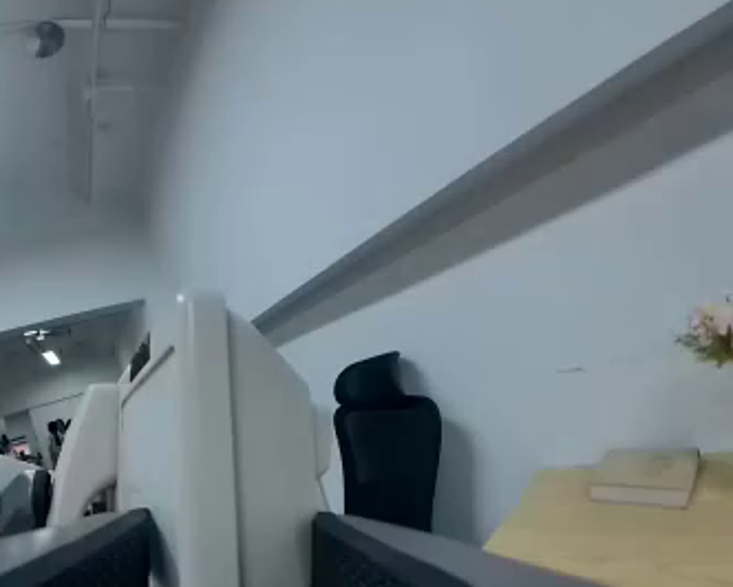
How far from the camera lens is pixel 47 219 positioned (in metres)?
2.03

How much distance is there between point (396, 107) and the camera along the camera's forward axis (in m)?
0.86

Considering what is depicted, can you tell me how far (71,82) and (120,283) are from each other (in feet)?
5.30

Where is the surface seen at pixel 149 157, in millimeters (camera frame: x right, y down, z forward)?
(-1610, -1170, 2237)

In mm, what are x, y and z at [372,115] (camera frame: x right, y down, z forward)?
(37, -478, 912)

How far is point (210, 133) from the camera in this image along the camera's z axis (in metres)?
1.52

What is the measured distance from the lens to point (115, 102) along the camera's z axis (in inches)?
66.85

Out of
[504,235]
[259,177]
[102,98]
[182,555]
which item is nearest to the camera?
[182,555]

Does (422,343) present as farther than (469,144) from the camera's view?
Yes

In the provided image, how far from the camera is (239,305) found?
1.59 meters

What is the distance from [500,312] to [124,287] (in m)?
2.73

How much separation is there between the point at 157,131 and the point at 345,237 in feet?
6.42

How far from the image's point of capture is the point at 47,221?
2.02 m

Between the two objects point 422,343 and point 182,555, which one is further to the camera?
point 422,343

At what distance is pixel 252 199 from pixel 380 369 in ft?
2.85

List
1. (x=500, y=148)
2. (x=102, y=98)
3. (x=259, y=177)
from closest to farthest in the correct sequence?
1. (x=500, y=148)
2. (x=259, y=177)
3. (x=102, y=98)

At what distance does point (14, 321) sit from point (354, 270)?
8.352ft

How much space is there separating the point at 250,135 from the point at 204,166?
0.50m

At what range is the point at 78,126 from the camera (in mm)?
1763

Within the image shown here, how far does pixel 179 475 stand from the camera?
6.2 cm

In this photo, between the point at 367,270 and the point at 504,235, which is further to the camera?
the point at 367,270

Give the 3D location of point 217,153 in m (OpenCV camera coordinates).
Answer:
(-0.676, -0.718, 1.508)

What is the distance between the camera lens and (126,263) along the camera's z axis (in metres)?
2.42
